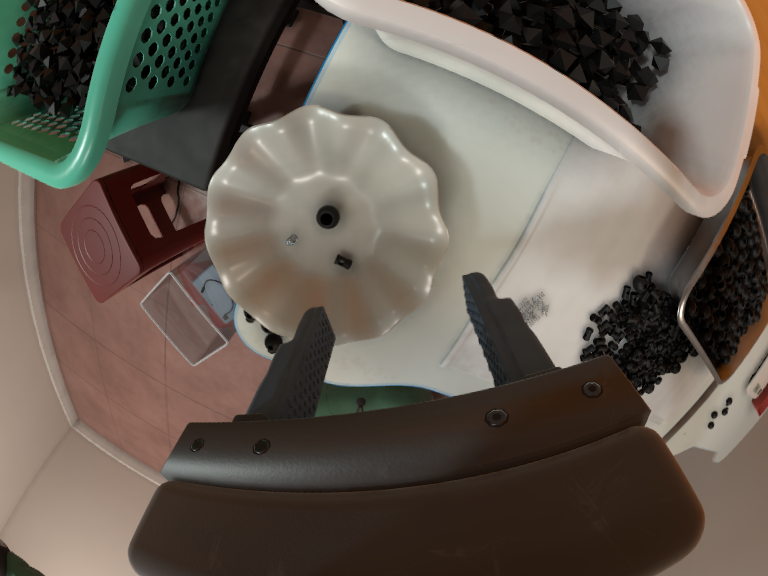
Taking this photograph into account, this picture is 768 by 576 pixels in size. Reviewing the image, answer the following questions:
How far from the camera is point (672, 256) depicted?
24.1cm

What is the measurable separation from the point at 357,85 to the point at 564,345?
30.8cm

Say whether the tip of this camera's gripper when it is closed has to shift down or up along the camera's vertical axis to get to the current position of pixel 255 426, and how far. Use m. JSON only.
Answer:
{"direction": "down", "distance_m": 0.024}

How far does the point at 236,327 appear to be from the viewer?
0.957 ft

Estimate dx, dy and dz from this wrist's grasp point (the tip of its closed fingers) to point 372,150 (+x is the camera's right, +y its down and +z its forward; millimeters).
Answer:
(-13, -101, 45)

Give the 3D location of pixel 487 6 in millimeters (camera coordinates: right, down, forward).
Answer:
(77, -208, 159)

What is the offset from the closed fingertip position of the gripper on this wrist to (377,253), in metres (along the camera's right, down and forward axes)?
(-0.011, -0.037, 0.094)

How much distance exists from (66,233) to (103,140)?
585 mm

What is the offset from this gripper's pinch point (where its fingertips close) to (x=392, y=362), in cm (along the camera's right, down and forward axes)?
(0.3, 6.3, 15.1)

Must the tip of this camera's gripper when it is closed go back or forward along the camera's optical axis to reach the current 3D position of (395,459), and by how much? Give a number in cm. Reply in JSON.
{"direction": "back", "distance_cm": 10.0}

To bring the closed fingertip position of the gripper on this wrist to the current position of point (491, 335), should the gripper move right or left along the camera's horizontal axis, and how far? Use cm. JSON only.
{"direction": "right", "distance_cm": 2.9}

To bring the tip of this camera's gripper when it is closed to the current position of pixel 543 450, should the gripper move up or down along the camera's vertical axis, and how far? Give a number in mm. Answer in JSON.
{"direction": "down", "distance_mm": 18}

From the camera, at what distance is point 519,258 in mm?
251

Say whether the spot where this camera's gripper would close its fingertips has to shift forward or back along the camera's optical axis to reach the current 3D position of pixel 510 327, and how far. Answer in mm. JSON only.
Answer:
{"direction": "back", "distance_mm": 55}

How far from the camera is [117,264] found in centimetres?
45.0

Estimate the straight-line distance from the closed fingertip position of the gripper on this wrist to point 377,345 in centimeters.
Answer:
14.9

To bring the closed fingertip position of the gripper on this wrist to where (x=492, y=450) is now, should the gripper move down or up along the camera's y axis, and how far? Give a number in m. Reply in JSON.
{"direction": "down", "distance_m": 0.019}

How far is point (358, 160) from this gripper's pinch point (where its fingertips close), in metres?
0.12

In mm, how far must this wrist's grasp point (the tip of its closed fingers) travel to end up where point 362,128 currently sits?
118

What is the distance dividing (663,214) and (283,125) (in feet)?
1.14
